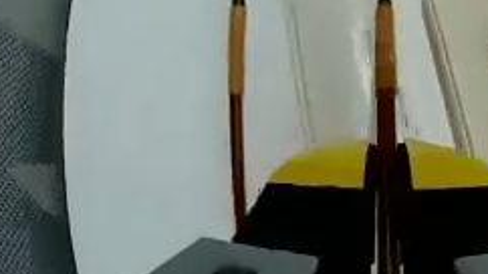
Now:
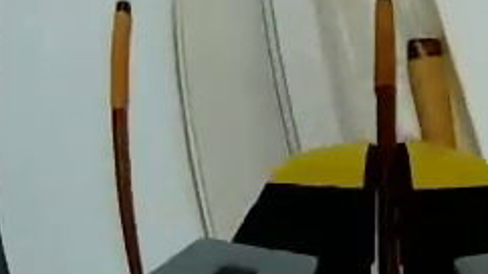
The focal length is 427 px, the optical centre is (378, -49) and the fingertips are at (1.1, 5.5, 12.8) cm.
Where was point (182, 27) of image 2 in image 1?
[297, 25]
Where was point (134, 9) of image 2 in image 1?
[248, 4]
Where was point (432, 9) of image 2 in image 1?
out of view
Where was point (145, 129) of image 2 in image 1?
[261, 115]
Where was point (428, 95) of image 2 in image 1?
out of view
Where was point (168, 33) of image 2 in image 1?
[283, 29]
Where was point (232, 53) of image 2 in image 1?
[350, 49]
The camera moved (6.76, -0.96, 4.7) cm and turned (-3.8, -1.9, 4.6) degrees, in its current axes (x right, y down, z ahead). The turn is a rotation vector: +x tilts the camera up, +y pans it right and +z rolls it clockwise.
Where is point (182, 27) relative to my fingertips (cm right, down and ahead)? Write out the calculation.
In image 1: (297, 25)
Lens distortion: too large to triangulate
Depth by eye ≈ 20.4 cm
Right of the camera ≈ -10.3 cm
Down from the camera ≈ 4.0 cm
From the fingertips = (right, down, depth) − fingertips = (-10.3, 4.0, 20.4) − (1.1, 5.5, 12.8) = (-11.4, -1.5, 7.6) cm
Is that point where the fingertips would close? no
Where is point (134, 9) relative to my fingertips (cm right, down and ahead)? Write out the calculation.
In image 1: (248, 4)
Lens distortion: too large to triangulate
Depth by eye ≈ 21.1 cm
Right of the camera ≈ -13.8 cm
Down from the camera ≈ 3.3 cm
From the fingertips = (right, down, depth) − fingertips = (-13.8, 3.3, 21.1) − (1.1, 5.5, 12.8) = (-14.9, -2.2, 8.3) cm
Is that point where the fingertips would close? no
